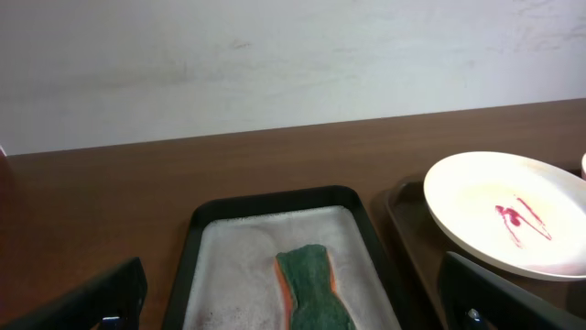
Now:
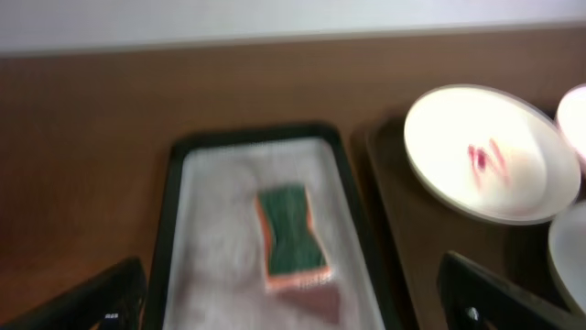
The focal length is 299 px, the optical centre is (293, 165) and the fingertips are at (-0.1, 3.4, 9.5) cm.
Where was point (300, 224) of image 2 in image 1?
[323, 286]
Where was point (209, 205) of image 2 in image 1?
[226, 273]
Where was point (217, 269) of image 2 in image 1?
out of view
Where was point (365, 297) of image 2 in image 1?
out of view
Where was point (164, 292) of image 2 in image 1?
out of view
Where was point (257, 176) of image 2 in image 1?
[277, 242]
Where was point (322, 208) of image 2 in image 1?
[347, 271]
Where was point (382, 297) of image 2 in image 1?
out of view
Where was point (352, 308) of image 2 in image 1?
out of view
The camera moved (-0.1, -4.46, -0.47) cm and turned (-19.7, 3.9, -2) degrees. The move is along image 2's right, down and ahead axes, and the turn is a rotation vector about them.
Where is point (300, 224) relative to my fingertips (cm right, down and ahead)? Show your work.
Same point in image 1: (323, 286)
Lens distortion: small
Without the rotation = (323, 286) rotated by (19.7, -3.9, 2) degrees = (299, 177)
Disparity in y = 177 - 224 = -47 px
Pixels from centre = 177 - 165 = 12 px
Depth = (focal length × move down - pixels from centre × move ahead) / disparity = (299 × (-4.46) - 12 × (-0.47)) / (-47) = (-1333.54 - (-5.64)) / (-47) = -1327.9 / (-47) = 28.3 cm
Right of the camera = (x - centre x) × depth / focal length = (300 - 293) × 28.3 / 299 = 0.7 cm
Down from the camera = (y - centre y) × depth / focal length = (224 - 165) × 28.3 / 299 = 5.6 cm
From the fingertips = (right, down, depth) - fingertips = (0.7, 5.6, 28.3) - (-0.1, 3.4, 9.5) = (0.8, 2.2, 18.8) cm
Between the fingers? no
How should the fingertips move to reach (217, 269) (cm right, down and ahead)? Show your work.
Same point in image 1: out of view, so can't triangulate
Depth by eye ≈ 26.8 cm
Right of the camera = (x - centre x) × depth / focal length = (217 - 293) × 26.8 / 299 = -6.8 cm
Down from the camera = (y - centre y) × depth / focal length = (269 - 165) × 26.8 / 299 = 9.3 cm
From the fingertips = (right, down, depth) - fingertips = (-6.8, 9.3, 26.8) - (-0.1, 3.4, 9.5) = (-6.7, 5.9, 17.3) cm
Between the fingers? no
